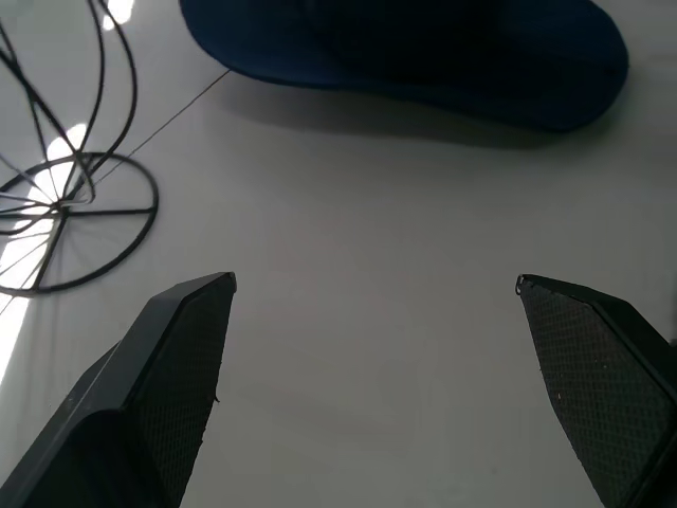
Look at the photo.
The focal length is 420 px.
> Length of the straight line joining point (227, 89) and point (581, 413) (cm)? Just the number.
36.7
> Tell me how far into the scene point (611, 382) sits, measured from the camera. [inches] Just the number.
2.6
